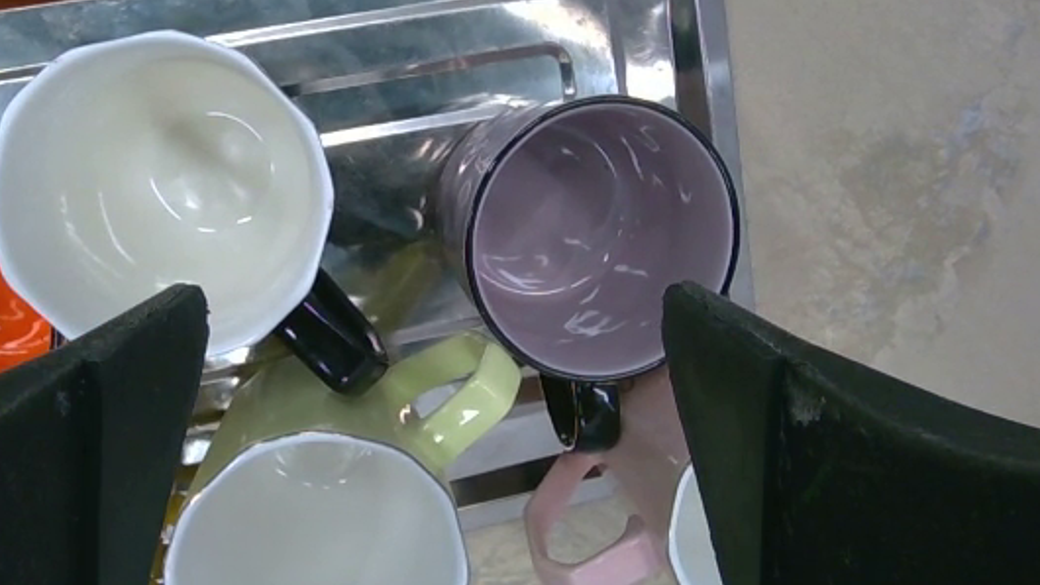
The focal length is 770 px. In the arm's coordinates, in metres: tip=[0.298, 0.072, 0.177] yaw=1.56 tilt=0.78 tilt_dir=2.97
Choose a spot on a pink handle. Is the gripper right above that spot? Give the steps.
Pink handle: at (589, 582)
Where the gripper would land: (373, 204)
Gap right in the picture ~ 0.058 m
Gap up in the picture ~ -0.108 m
Picture right, in the arm's axes = (cos(yaw), sin(yaw)) = (cos(1.56), sin(1.56)) = (0.011, 1.000)
Picture up, in the arm's axes = (-sin(yaw), cos(yaw)) = (-1.000, 0.011)
Move = gap right * picture right + gap up * picture up = 0.058 * (0.011, 1.000) + (-0.108) * (-1.000, 0.011) = (0.109, 0.057) m
Target = tip + move = (0.298, 0.072) + (0.109, 0.057) = (0.407, 0.129) m
Distance to move = sqrt(0.109**2 + 0.057**2) = 0.123 m
Lined up (within 0.02 m)? 0.123 >= 0.02, so no
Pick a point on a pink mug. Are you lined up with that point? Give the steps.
Pink mug: at (646, 460)
Where the gripper would land: (373, 204)
Gap right in the picture ~ 0.080 m
Gap up in the picture ~ -0.075 m
Picture right, in the arm's axes = (cos(yaw), sin(yaw)) = (cos(1.56), sin(1.56)) = (0.011, 1.000)
Picture up, in the arm's axes = (-sin(yaw), cos(yaw)) = (-1.000, 0.011)
Move = gap right * picture right + gap up * picture up = 0.080 * (0.011, 1.000) + (-0.075) * (-1.000, 0.011) = (0.076, 0.079) m
Target = tip + move = (0.298, 0.072) + (0.076, 0.079) = (0.374, 0.151) m
Distance to move = sqrt(0.076**2 + 0.079**2) = 0.110 m
Lined up (within 0.02 m)? 0.110 >= 0.02, so no
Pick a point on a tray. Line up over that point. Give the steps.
Tray: at (407, 12)
Where the gripper would land: (373, 204)
Gap right in the picture ~ 0.015 m
Gap up in the picture ~ 0.076 m
Picture right, in the arm's axes = (cos(yaw), sin(yaw)) = (cos(1.56), sin(1.56)) = (0.011, 1.000)
Picture up, in the arm's axes = (-sin(yaw), cos(yaw)) = (-1.000, 0.011)
Move = gap right * picture right + gap up * picture up = 0.015 * (0.011, 1.000) + 0.076 * (-1.000, 0.011) = (-0.076, 0.016) m
Target = tip + move = (0.298, 0.072) + (-0.076, 0.016) = (0.222, 0.088) m
Distance to move = sqrt((-0.076)**2 + 0.016**2) = 0.078 m
Lined up to begin with (within 0.02 m)? 0.078 >= 0.02, so no
